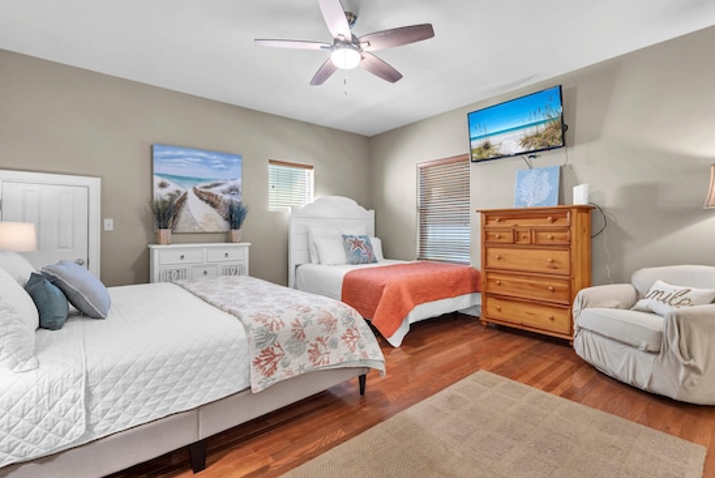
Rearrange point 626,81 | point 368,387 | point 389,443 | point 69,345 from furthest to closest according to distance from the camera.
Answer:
point 626,81 > point 368,387 > point 389,443 > point 69,345

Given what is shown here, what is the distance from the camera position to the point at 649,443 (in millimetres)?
1718

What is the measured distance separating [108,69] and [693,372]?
5.22 meters

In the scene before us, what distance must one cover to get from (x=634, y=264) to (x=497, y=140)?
1.82 meters

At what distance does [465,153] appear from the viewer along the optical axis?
4.31m

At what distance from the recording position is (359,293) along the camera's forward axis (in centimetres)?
342

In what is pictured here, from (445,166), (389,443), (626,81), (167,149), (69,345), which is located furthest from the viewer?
(445,166)

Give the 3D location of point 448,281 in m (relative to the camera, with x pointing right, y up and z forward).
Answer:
(0.98, -0.45, 3.65)

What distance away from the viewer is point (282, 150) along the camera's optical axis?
4671 mm

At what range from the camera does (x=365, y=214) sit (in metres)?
5.31

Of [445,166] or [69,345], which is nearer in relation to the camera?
[69,345]

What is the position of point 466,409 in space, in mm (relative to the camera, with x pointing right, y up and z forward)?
(670, -1040, 2084)

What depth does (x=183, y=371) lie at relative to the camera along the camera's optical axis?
154 cm

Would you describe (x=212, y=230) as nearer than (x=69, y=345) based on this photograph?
No

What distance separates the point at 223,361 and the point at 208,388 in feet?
0.42

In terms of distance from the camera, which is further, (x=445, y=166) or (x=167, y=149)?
(x=445, y=166)

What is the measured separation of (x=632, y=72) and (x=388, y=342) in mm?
3319

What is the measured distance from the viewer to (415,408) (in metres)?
2.12

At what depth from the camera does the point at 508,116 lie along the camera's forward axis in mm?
3693

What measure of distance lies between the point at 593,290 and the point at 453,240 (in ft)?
6.59

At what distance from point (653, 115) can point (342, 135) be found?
3.75m

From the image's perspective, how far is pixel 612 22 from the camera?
2504 millimetres

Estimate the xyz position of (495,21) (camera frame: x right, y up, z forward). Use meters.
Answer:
(1.03, 1.63, 2.50)
